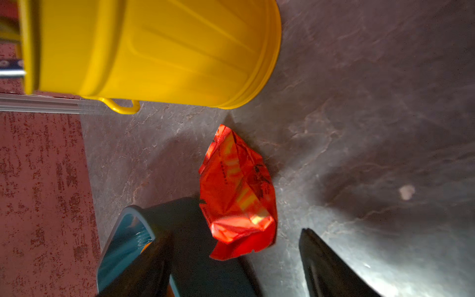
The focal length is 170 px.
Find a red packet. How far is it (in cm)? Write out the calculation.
Location: (236, 188)
Edges: (222, 125), (248, 253)
Size in the image = sqrt((248 - 222)**2 + (253 - 125)**2) = 131 px
True size ~ 9.1 cm
Depth = focal length * true size / size in the image = 170 * 9.1 / 131 = 11.8 cm
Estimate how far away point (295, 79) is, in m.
0.113
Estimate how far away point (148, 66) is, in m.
0.067
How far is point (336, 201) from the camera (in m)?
0.104
